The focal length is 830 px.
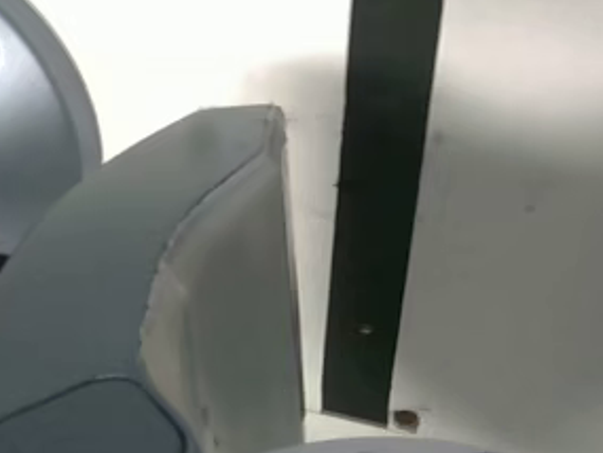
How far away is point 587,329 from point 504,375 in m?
0.026

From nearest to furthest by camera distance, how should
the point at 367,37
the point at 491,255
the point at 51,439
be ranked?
1. the point at 51,439
2. the point at 367,37
3. the point at 491,255

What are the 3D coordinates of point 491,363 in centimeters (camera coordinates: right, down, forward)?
(5.0, 3.6, 22.2)

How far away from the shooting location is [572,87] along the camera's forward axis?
0.178 metres

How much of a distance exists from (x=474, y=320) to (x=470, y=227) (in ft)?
0.092

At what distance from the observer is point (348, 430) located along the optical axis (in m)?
0.248

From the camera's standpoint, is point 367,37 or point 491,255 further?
point 491,255

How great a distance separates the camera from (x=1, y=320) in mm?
82

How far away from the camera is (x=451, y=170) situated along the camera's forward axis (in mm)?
196

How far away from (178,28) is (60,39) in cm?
3.2

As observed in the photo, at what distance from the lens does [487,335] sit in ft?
0.714

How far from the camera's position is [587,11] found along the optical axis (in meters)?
0.169

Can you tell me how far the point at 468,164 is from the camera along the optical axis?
7.61 inches

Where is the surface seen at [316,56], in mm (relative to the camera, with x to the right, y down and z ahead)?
(3, -39, 189)

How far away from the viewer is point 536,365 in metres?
0.218

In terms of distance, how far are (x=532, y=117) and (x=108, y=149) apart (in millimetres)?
107

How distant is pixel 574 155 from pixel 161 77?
0.325 feet

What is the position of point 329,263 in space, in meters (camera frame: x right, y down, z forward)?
(0.007, 0.010, 0.218)

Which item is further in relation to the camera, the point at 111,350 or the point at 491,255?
the point at 491,255

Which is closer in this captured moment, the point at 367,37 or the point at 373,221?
the point at 367,37

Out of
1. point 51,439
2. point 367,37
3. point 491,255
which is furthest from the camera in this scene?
point 491,255

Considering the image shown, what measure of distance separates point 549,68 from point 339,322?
0.089 m

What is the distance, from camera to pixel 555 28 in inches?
6.78
